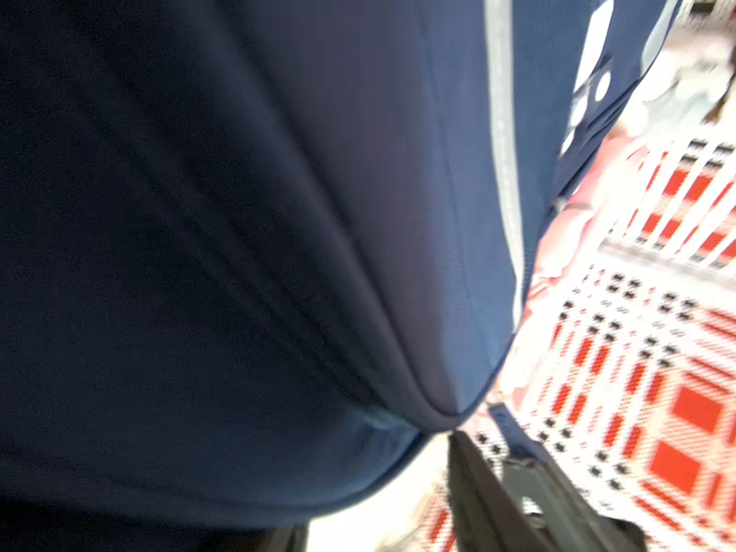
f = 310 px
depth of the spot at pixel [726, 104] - 336 millimeters
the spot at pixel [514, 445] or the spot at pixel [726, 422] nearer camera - the spot at pixel [514, 445]
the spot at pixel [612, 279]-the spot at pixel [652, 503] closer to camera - the spot at pixel [652, 503]
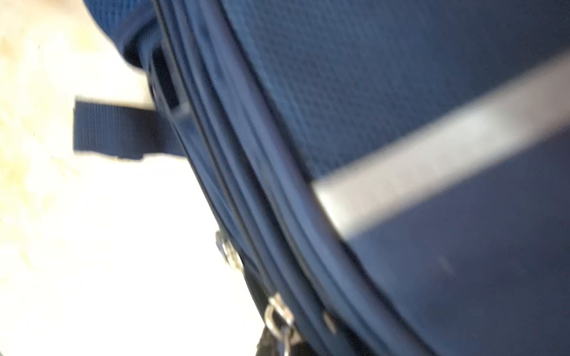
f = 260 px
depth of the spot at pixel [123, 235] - 167 millimeters
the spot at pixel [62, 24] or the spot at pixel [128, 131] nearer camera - the spot at pixel [128, 131]
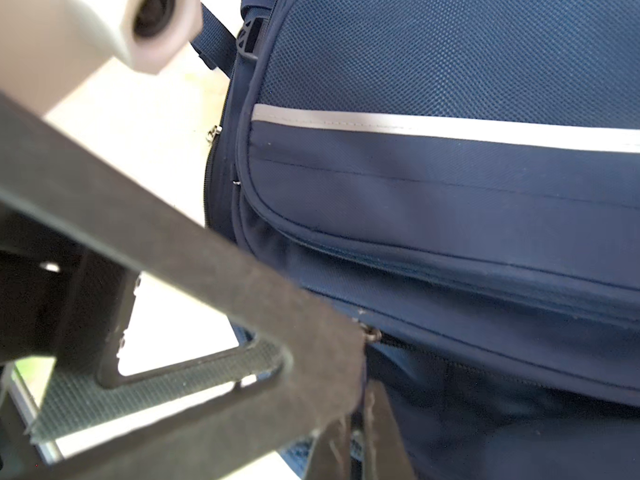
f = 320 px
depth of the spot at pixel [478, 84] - 142 millimeters
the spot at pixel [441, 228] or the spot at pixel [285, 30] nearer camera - the spot at pixel [441, 228]
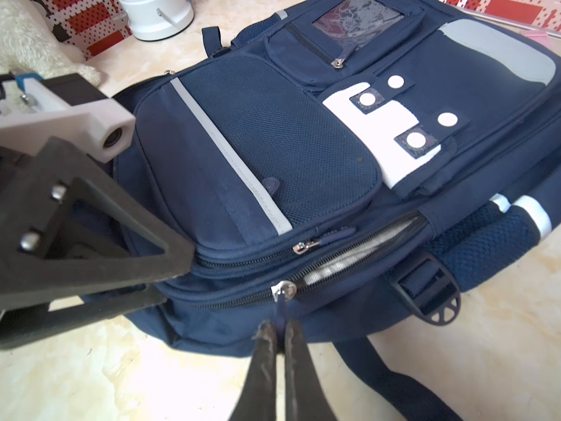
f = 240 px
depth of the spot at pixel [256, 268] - 141 millimeters
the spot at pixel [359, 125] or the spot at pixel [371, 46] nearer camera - the spot at pixel [359, 125]
